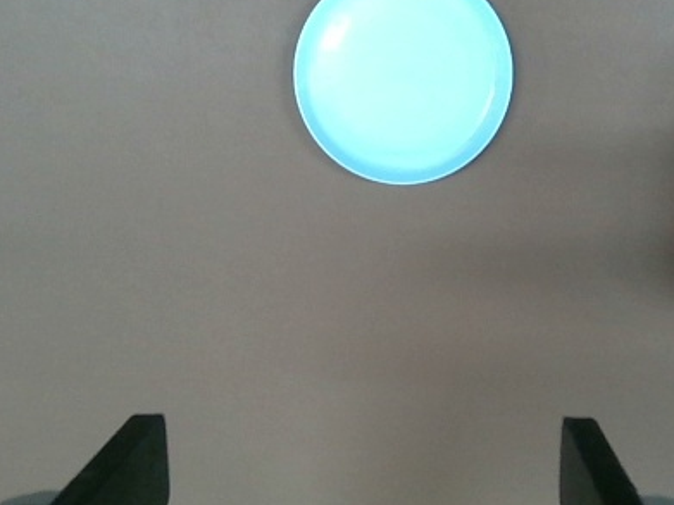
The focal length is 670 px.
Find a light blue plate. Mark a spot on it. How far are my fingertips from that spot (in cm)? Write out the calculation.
Where the fingertips would meet: pixel (363, 454), depth: about 16.4 cm
Light blue plate: pixel (402, 66), depth: about 57.7 cm
Forward = object depth - fingertip depth = 57.7 - 16.4 = 41.3 cm
Right of the fingertips: about 0.8 cm
Down from the fingertips: about -17.9 cm
Distance = sqrt(forward^2 + right^2 + down^2) = sqrt(41.3^2 + 0.8^2 + (-17.9)^2) = 45.0 cm
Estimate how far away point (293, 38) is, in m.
0.578
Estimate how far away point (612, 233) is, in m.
0.616
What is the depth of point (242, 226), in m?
0.610
